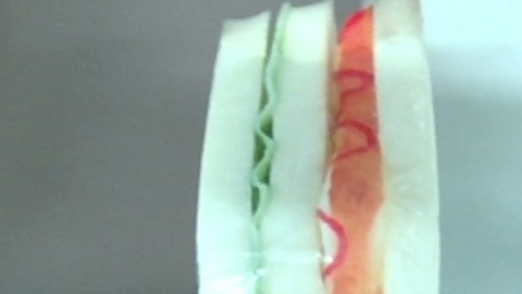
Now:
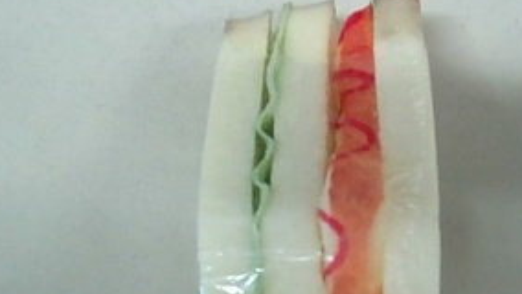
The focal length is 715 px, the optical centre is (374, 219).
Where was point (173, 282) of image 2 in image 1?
out of view
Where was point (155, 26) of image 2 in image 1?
out of view
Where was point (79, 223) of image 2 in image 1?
out of view
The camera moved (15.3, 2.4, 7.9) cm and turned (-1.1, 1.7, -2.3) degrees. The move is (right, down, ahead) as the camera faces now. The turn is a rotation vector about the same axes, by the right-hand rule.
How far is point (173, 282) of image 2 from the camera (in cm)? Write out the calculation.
Same point in image 1: out of view, so can't triangulate
Depth by eye ≈ 22.4 cm
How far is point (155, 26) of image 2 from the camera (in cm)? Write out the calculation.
Same point in image 1: out of view, so can't triangulate
Depth by eye ≈ 19.8 cm
